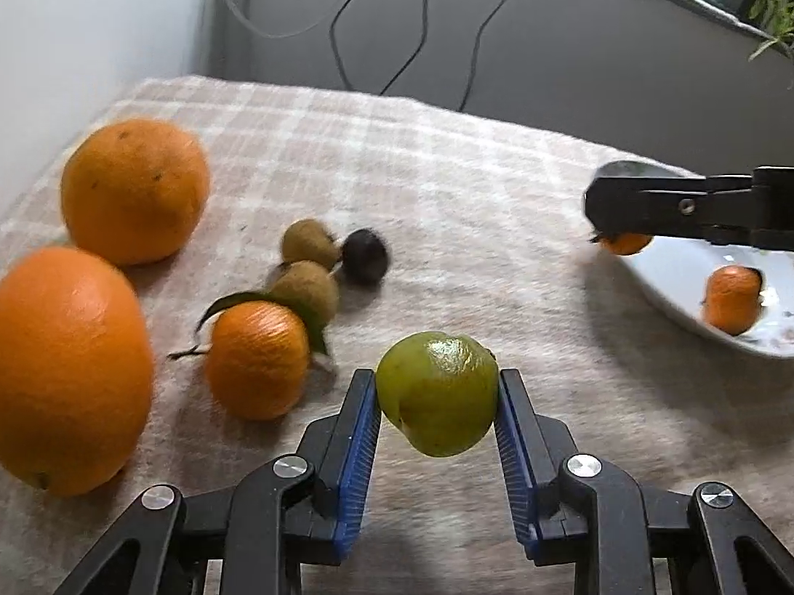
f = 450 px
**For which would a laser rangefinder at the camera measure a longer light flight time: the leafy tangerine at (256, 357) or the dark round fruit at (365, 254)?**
the dark round fruit

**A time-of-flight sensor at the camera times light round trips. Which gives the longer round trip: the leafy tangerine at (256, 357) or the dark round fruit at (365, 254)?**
the dark round fruit

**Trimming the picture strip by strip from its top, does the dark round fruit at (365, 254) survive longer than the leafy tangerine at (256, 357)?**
no

